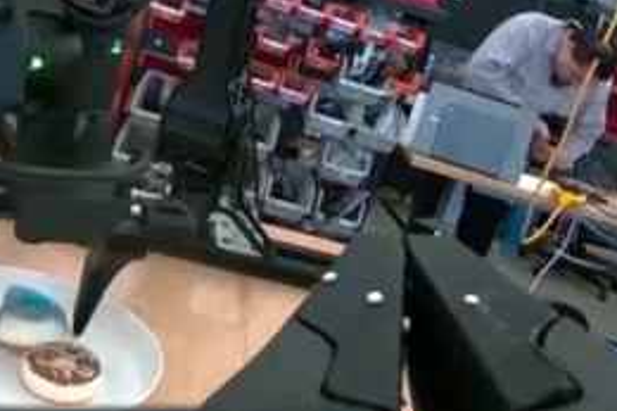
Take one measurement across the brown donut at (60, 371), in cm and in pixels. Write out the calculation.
Real span ≈ 4.5 cm
Opposite edges: (22, 372), (100, 372)
Span in pixels = 100 - 22 = 78 px
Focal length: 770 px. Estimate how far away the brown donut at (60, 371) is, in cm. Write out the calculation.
Depth = focal length · real span / span in pixels = 770 · 4.5 / 78 = 44.4 cm
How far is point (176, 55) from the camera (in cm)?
232.5
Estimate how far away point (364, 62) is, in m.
2.306
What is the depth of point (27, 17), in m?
0.390
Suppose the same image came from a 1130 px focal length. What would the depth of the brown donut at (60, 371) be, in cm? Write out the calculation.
Depth = focal length · real span / span in pixels = 1130 · 4.5 / 78 = 65.2 cm
